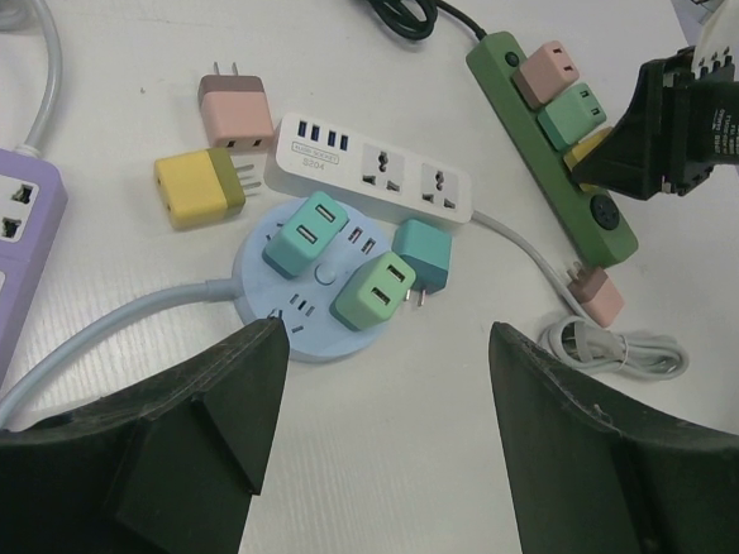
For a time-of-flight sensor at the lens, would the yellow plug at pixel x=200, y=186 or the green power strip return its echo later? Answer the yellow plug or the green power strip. The green power strip.
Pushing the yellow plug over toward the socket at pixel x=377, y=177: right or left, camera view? Right.
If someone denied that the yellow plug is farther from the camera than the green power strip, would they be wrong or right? Right.
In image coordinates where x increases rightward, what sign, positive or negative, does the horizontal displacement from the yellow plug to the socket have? Positive.
